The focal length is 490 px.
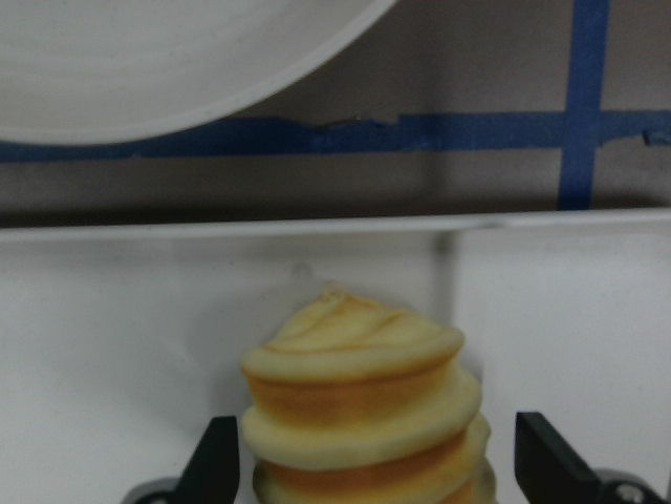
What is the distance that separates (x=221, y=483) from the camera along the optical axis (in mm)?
118

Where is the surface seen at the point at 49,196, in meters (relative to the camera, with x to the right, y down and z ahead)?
(-0.078, -0.015, 0.132)

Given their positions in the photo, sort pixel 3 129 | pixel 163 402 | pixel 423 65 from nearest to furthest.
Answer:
pixel 3 129, pixel 423 65, pixel 163 402

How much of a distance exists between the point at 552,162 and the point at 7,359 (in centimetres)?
16.7

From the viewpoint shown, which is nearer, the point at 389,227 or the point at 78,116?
the point at 78,116

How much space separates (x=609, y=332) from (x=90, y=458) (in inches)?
6.59

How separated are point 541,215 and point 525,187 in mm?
12

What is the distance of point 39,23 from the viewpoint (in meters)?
0.116

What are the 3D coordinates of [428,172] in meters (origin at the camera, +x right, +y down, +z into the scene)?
(0.025, -0.022, 0.136)

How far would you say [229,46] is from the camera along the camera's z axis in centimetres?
11.6

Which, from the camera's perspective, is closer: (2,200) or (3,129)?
(3,129)

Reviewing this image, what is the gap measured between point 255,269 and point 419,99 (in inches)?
2.56

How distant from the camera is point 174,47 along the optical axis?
11.8cm

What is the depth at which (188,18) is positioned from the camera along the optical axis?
118mm

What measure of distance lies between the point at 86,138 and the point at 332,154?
2.35 inches

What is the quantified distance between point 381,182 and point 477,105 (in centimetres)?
3.3

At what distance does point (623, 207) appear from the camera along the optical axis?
14.1cm

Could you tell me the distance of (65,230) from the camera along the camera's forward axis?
0.127m

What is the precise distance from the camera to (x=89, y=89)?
0.374 feet

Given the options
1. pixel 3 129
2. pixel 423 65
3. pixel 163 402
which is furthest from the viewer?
pixel 163 402

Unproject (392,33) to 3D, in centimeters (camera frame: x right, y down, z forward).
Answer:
(1.4, -5.6, 12.5)

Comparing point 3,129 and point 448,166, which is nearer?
point 3,129

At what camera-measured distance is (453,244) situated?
140mm
